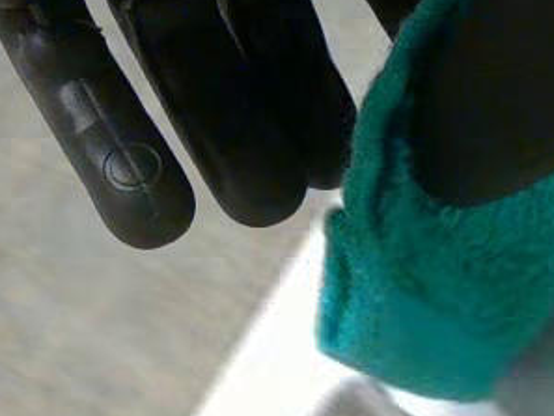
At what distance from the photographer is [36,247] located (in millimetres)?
589

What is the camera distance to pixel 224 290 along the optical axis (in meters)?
0.62

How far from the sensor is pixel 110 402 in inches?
24.23

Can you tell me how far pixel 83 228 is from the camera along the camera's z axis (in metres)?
0.59

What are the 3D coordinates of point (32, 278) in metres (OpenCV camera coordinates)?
(-0.191, 0.056, 0.591)

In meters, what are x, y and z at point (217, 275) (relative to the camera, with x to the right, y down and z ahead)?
(-0.049, 0.056, 0.614)

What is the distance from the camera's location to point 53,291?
0.59m

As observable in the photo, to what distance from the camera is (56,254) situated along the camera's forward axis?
59.2 centimetres

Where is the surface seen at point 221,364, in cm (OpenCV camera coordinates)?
(-4.7, 13.4, 62.5)

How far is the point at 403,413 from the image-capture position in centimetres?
22.9

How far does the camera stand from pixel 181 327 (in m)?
0.62

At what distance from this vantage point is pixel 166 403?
0.62 meters
